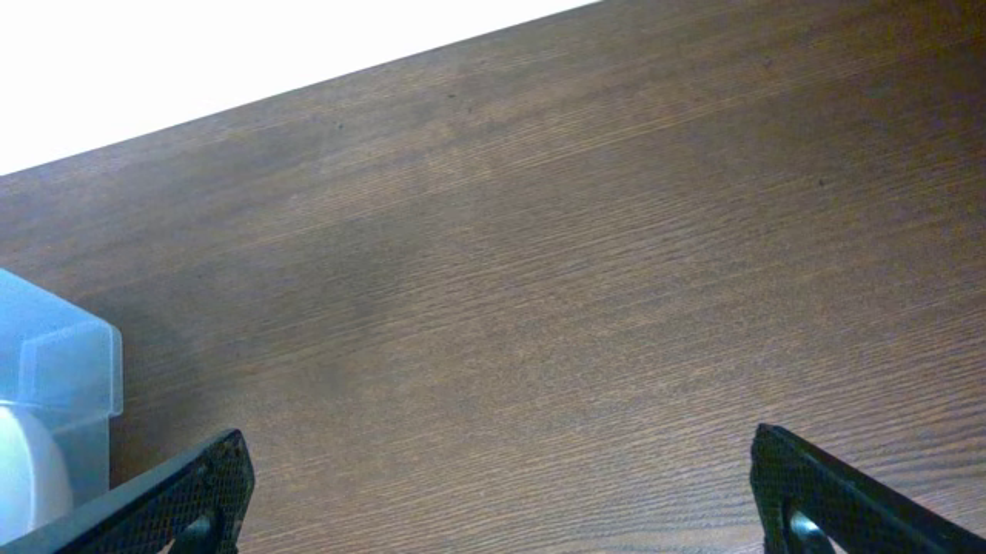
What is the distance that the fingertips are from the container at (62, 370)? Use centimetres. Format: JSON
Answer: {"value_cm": 40.2}
